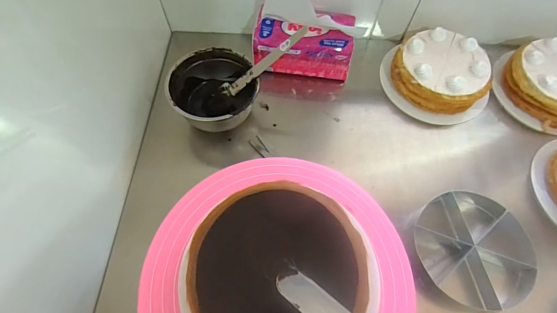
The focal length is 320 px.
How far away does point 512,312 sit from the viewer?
463 millimetres

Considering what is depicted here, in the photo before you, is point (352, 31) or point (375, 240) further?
point (352, 31)

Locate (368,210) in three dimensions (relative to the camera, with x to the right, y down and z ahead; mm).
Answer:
(111, 66, 392)

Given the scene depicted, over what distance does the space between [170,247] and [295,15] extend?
47.6 cm

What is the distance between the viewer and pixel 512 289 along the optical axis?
47.6 cm

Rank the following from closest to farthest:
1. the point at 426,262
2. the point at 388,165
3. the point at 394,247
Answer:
the point at 394,247 → the point at 426,262 → the point at 388,165

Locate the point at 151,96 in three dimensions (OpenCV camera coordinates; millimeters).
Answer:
(-253, -120, 633)

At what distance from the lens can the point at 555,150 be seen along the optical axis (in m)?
0.554

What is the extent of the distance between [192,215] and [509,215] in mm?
474

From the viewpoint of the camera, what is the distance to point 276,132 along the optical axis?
1.991 ft

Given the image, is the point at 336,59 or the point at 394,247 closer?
the point at 394,247

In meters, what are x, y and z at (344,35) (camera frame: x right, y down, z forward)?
(0.121, -0.223, 0.589)

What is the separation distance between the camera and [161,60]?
26.92 inches

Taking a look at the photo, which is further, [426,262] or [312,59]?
[312,59]

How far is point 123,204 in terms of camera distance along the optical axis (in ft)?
1.731

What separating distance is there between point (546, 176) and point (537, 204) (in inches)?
1.94

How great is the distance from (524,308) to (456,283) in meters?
0.089

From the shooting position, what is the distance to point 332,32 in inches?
23.39

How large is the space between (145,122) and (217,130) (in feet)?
0.486

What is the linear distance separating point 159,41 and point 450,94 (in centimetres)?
58.3

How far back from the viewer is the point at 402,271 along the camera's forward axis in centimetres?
35.9

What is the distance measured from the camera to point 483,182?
0.566 m

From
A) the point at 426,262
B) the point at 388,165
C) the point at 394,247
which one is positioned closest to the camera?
the point at 394,247
